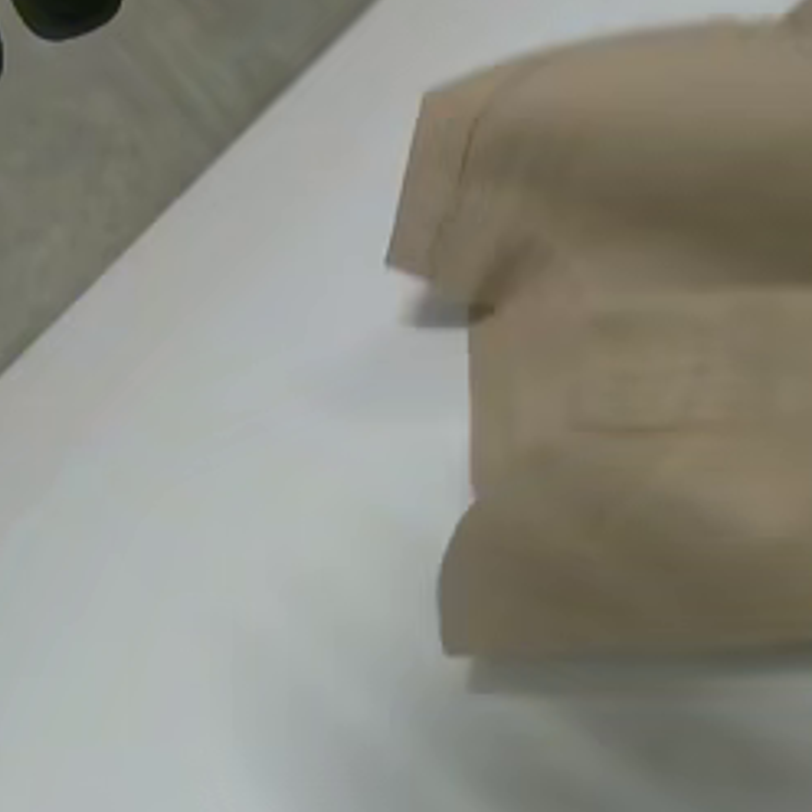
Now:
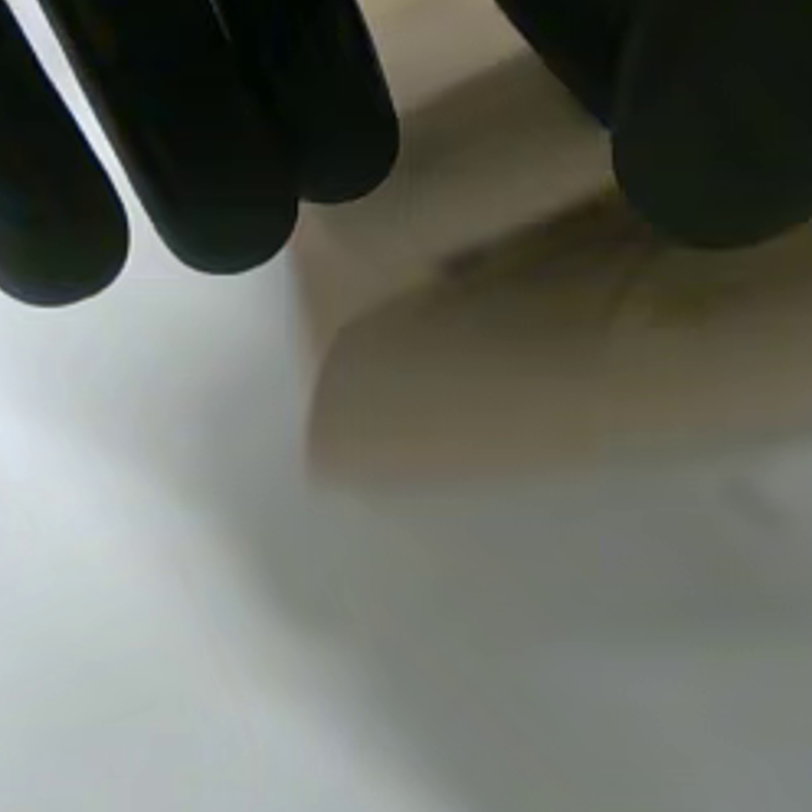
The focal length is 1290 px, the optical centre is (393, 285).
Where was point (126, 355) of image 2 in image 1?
[374, 599]
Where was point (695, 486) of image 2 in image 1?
[642, 742]
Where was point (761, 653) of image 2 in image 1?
out of view
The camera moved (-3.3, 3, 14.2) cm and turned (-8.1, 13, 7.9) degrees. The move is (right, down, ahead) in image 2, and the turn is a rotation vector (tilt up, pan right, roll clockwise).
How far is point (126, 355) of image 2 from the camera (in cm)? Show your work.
Match in image 1: (374, 599)
Lens distortion: small
With the camera's turn undone = (374, 599) rotated by (8.1, -13, -7.9) degrees = (111, 436)
Disparity in y = 436 - 355 = 81 px
Pixels from centre = 436 - 285 = 151 px
Depth = (focal length * move down - pixels from centre * move ahead) / disparity = (1290 * 3 - 151 * 14.2) / 81 = (3870 - 2144.2) / 81 = 1725.8 / 81 = 21.3 cm
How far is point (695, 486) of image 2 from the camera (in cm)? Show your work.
Match in image 1: (642, 742)
Lens distortion: small
With the camera's turn undone = (642, 742) rotated by (8.1, -13, -7.9) degrees = (388, 521)
Disparity in x = 388 - 695 = -307 px
Pixels from centre = 388 - 393 = -5 px
Depth = (focal length * move right - pixels from centre * move ahead) / disparity = (1290 * (-3.3) - (-5) * 14.2) / (-307) = (-4257 - (-71)) / (-307) = -4186 / (-307) = 13.6 cm
